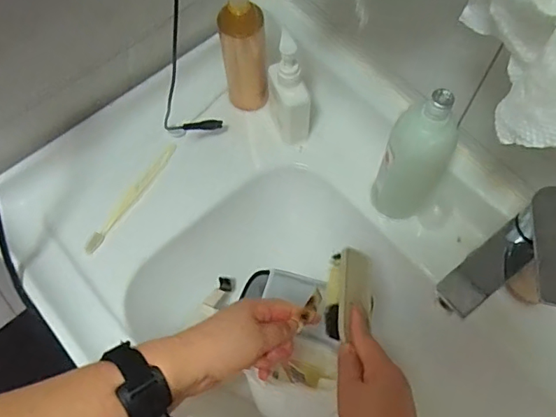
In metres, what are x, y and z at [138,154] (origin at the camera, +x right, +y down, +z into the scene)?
(-0.175, -0.067, 0.641)

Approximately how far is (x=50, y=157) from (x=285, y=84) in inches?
11.77

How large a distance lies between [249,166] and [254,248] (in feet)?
0.36

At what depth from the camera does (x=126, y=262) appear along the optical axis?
2.026ft

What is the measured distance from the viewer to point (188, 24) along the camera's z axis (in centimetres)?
65.4

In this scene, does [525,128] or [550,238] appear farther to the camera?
[550,238]

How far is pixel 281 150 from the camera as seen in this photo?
25.68 inches

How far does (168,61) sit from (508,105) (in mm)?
457

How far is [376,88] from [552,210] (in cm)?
27.8

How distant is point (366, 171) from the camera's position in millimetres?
662

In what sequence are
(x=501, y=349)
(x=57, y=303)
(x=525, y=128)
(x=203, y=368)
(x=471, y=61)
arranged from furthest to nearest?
(x=501, y=349), (x=57, y=303), (x=471, y=61), (x=203, y=368), (x=525, y=128)

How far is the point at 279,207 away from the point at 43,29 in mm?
334

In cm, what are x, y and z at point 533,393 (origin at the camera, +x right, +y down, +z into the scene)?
(30.4, 22.0, 60.3)

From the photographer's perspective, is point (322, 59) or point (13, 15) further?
point (322, 59)

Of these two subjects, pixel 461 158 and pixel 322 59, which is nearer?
pixel 461 158

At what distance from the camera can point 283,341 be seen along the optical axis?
1.517 feet

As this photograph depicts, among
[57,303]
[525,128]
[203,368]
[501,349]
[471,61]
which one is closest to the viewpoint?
[525,128]

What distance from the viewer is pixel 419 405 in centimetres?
70.2

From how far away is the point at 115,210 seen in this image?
2.052ft

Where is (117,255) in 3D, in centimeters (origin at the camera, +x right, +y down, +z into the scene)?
(-19.3, 5.6, 61.6)

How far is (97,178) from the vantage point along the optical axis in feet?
2.06

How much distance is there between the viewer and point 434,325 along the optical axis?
68.6cm

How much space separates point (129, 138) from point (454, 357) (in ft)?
1.68
